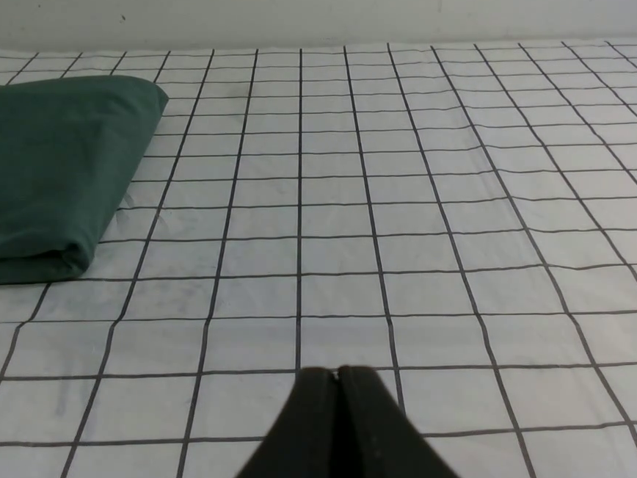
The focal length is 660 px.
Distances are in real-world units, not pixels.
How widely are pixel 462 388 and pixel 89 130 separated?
0.997 ft

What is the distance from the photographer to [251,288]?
0.367 m

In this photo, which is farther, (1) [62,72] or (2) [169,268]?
(1) [62,72]

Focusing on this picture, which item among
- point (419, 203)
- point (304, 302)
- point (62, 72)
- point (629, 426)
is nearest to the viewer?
point (629, 426)

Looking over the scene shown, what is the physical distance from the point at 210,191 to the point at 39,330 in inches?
6.14

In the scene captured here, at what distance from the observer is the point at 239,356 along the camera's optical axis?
0.323 meters

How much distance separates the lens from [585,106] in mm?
563

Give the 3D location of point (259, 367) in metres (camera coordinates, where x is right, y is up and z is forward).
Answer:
(-0.028, -0.061, 0.317)

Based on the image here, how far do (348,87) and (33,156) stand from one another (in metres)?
0.288

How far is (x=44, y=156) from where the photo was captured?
437mm

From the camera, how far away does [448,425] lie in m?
0.285

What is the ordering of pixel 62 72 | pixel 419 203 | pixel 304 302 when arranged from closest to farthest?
pixel 304 302 < pixel 419 203 < pixel 62 72

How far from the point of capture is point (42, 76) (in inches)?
25.60

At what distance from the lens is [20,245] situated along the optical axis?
0.364 meters

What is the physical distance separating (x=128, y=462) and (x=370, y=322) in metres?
0.134

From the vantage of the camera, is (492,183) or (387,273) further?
(492,183)

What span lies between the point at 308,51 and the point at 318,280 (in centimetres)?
40.1

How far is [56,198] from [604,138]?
1.295 ft

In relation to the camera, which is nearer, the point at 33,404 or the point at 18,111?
the point at 33,404

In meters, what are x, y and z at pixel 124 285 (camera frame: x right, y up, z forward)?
(-0.109, -0.026, 0.372)

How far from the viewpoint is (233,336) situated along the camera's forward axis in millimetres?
335

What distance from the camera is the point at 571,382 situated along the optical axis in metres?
0.303

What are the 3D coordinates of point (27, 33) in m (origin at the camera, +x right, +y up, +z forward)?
(-0.309, 0.218, 0.711)
